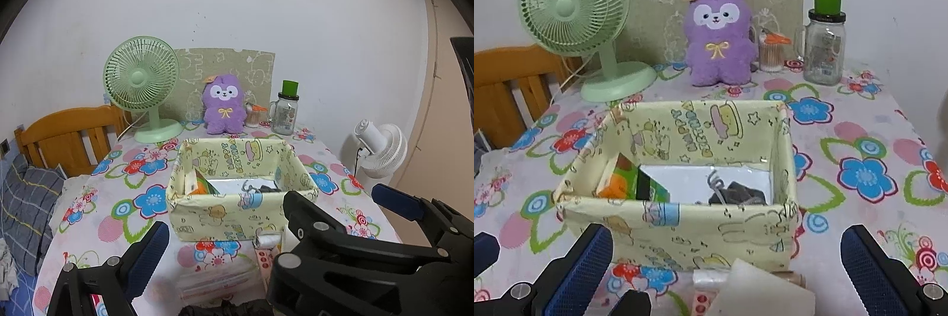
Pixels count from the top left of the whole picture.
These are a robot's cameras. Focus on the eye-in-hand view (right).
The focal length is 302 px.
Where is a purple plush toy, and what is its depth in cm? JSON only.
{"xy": [721, 35], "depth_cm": 54.0}
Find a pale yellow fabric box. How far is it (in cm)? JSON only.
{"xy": [679, 235], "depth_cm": 21.6}
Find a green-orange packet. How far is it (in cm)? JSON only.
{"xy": [624, 183], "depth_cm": 26.9}
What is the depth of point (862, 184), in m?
0.339
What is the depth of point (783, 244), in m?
0.218
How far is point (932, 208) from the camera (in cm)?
29.2
